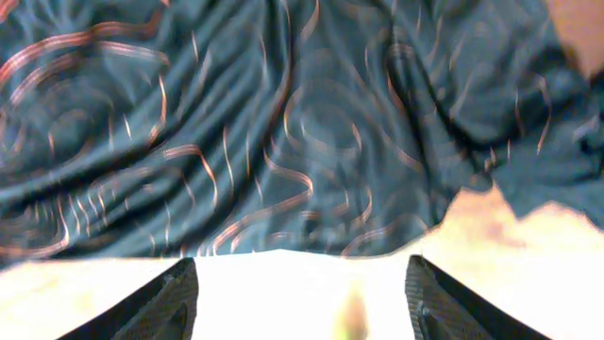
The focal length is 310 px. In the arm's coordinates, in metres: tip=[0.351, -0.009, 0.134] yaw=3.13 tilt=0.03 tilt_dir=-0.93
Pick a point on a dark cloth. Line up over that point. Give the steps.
Dark cloth: at (225, 127)
Where the gripper would land: (304, 138)
Error right in the picture: about -0.059 m
Error up in the picture: about 0.007 m
Picture right, in the arm's axes = (cos(yaw), sin(yaw)) = (cos(3.13), sin(3.13)) = (-1.000, 0.012)
Picture up, in the arm's axes = (-sin(yaw), cos(yaw)) = (-0.012, -1.000)
Move = error right * picture right + error up * picture up = -0.059 * (-1.000, 0.012) + 0.007 * (-0.012, -1.000) = (0.059, -0.008) m
Target = tip + move = (0.351, -0.009) + (0.059, -0.008) = (0.410, -0.017) m
Length of the move = sqrt(0.059^2 + (-0.008)^2) = 0.060 m
Lined up before moving (within 0.02 m)? 0.060 >= 0.02, so no
